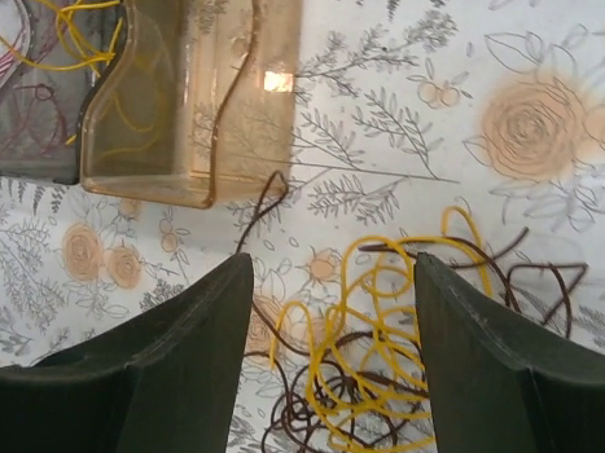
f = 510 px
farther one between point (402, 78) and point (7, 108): point (7, 108)
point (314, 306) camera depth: 10.4 inches
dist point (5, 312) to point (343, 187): 11.8 inches
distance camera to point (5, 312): 15.8 inches
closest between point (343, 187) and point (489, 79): point (489, 79)
